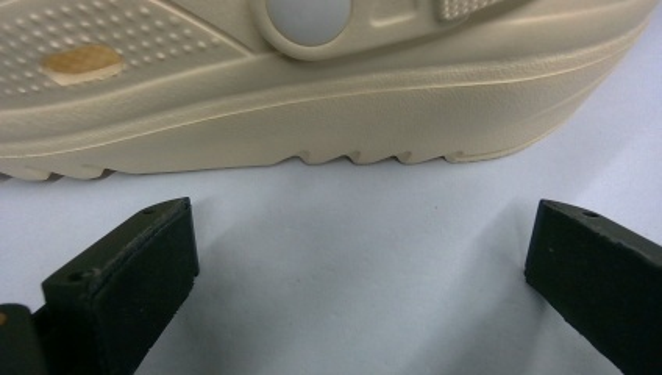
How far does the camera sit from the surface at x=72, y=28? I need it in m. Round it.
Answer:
0.07 m
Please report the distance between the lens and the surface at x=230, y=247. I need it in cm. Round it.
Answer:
10 cm
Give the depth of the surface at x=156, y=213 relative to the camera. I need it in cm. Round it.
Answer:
8 cm
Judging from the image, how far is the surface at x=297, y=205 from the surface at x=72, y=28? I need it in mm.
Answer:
70 mm
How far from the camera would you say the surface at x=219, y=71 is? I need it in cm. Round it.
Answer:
8 cm
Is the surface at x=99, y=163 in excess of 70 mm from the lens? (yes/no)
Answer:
Yes
